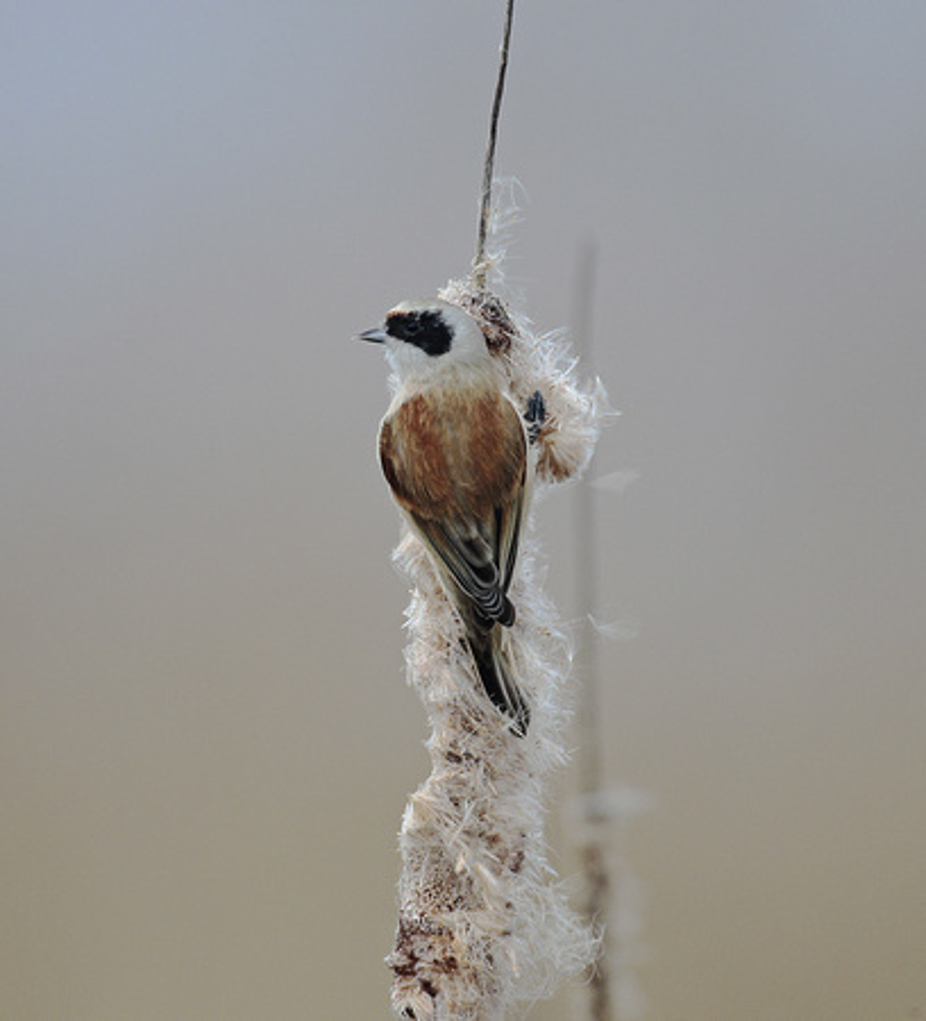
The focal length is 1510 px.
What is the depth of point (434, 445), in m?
0.343
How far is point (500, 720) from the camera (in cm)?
34.2
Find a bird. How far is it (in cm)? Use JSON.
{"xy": [461, 475], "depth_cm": 34.1}
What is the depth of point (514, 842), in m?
0.340
